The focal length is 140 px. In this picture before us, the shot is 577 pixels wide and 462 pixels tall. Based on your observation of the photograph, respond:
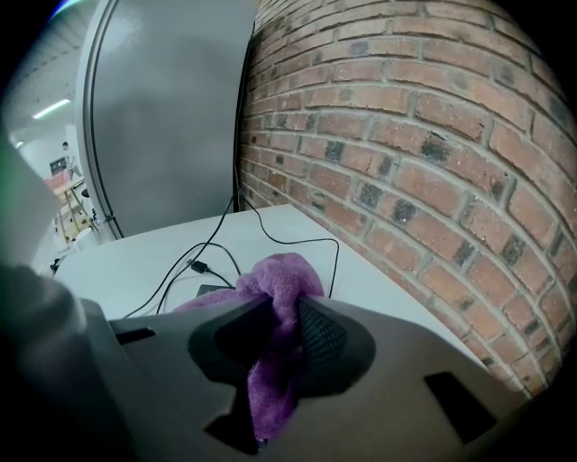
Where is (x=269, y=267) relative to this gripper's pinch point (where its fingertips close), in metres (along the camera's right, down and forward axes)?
(-0.008, -0.019, 0.005)

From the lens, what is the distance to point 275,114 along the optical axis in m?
0.352

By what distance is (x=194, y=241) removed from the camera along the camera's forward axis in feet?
0.706

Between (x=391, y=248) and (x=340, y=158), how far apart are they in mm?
202

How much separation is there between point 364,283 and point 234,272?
208 mm

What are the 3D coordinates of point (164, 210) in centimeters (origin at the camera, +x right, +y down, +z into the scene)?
(-46.4, -6.3, 40.9)

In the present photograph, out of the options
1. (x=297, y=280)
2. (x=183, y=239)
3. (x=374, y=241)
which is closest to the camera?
(x=297, y=280)

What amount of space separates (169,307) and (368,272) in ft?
1.010

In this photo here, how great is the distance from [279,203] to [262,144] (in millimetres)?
226

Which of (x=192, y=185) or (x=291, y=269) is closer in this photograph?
(x=291, y=269)

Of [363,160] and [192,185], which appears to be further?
[192,185]

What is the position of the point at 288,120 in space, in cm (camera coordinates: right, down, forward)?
(0.2, -30.0, 32.3)

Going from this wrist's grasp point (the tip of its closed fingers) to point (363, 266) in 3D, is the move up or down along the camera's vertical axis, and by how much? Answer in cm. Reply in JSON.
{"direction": "down", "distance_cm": 2.2}

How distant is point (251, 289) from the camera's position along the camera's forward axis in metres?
0.106

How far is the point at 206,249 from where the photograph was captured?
0.207 m

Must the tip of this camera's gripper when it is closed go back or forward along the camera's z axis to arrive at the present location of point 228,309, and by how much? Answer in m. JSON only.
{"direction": "back", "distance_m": 0.036}

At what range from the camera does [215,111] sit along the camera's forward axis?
13.72 inches

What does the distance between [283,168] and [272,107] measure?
21.2 cm

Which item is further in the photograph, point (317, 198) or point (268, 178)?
point (268, 178)

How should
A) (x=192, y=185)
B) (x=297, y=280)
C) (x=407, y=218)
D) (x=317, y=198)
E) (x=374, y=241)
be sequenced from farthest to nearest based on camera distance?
(x=192, y=185), (x=317, y=198), (x=374, y=241), (x=407, y=218), (x=297, y=280)

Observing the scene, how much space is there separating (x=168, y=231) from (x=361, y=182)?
38.9 centimetres

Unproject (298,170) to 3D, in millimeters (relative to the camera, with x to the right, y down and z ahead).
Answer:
(31, -153, 345)

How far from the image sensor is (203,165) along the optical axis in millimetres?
429

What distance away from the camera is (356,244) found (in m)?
0.269

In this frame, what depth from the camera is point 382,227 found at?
21.9 cm

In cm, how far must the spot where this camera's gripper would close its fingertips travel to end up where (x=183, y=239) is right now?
21.3

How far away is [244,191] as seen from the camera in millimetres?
650
